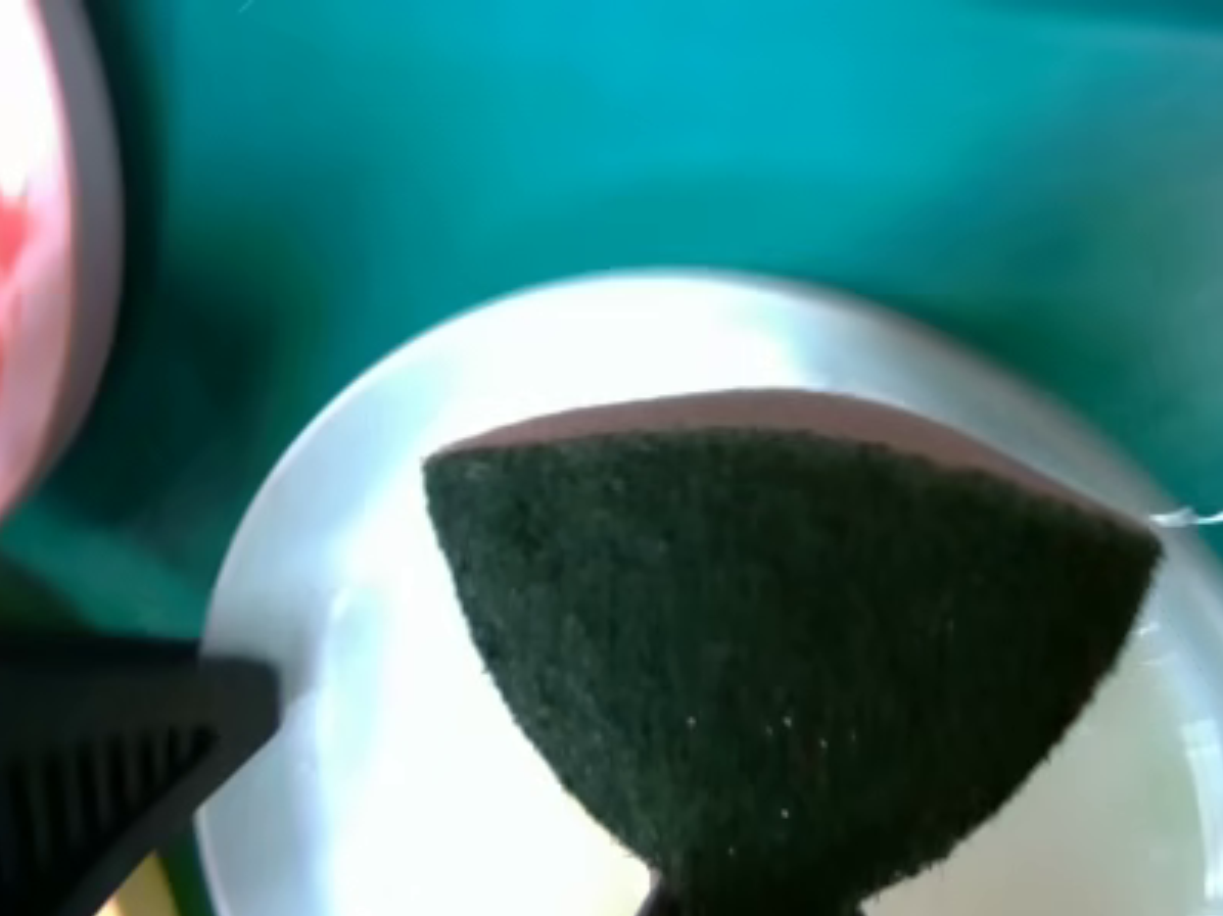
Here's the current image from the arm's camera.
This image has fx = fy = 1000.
Width across the dark sponge at column 801, row 623, please. Answer in cm. Roughly is fine. Answer in a sentence.
A grasp on the dark sponge at column 801, row 623 requires a jaw opening of about 5 centimetres.
what is distance of the dark sponge at column 801, row 623 to the camera
Answer in cm. Roughly is fine. Answer in a sentence.
The dark sponge at column 801, row 623 sits 7 centimetres from the camera.
